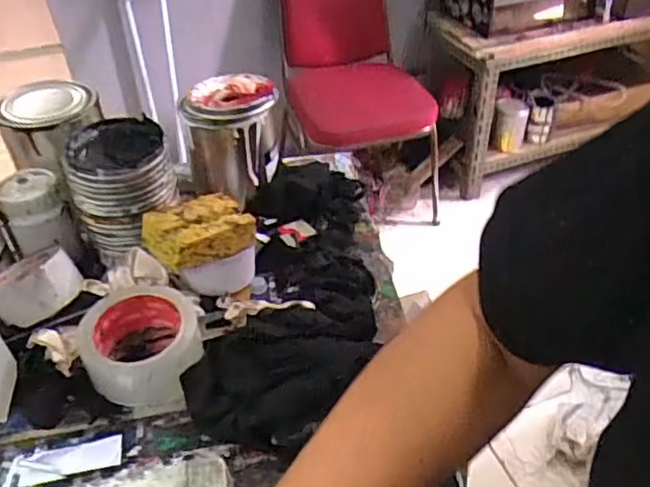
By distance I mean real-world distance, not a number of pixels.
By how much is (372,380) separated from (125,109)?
204.1cm

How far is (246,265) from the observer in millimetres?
667

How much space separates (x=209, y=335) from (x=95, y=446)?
0.460 ft

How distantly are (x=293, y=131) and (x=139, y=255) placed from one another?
1482 mm

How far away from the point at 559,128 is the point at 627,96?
0.32 m

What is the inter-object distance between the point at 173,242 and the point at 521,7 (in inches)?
69.76

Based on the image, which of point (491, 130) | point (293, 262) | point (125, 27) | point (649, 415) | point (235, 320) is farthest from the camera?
point (491, 130)

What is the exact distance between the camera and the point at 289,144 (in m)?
2.14

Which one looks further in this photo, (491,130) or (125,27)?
(491,130)

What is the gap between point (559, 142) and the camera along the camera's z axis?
2.31 meters

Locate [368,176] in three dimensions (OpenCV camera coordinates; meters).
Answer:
(0.166, -0.254, 2.317)

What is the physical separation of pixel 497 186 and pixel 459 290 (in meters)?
1.91

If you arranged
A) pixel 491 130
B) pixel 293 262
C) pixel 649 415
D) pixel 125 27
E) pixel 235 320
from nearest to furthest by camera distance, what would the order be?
pixel 649 415
pixel 235 320
pixel 293 262
pixel 125 27
pixel 491 130

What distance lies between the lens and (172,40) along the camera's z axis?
6.848 ft

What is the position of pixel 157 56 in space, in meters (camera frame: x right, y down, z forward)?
(-0.538, -0.602, 2.021)

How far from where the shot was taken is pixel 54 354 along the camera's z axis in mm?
578

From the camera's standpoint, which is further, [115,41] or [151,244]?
[115,41]

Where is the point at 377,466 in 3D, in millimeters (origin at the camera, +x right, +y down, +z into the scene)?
(28, 119, 325)

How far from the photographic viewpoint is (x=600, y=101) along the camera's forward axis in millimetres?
2286

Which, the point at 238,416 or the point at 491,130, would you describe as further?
the point at 491,130

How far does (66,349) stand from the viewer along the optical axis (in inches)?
22.82

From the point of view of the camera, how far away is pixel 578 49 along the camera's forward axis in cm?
205.2

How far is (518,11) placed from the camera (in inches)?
78.01
